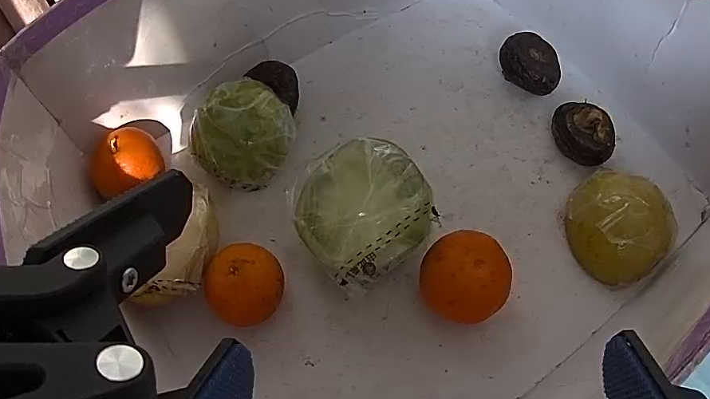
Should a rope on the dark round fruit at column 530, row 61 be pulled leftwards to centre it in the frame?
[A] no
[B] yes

B

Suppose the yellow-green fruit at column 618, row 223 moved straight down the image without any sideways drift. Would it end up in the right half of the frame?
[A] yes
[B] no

A

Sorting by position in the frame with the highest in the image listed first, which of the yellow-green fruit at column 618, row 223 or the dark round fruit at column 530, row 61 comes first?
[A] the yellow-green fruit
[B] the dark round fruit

B

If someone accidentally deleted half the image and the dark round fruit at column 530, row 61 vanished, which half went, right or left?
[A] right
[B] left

A

